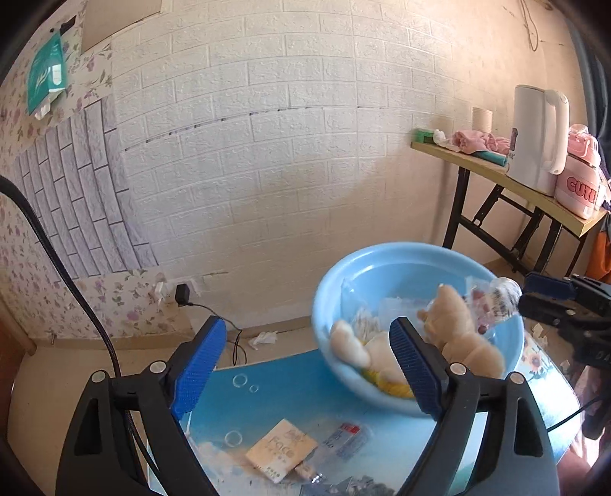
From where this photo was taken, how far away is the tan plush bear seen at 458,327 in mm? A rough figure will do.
163 mm

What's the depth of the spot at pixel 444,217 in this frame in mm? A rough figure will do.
843 mm

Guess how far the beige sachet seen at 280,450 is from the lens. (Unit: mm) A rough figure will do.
168 mm

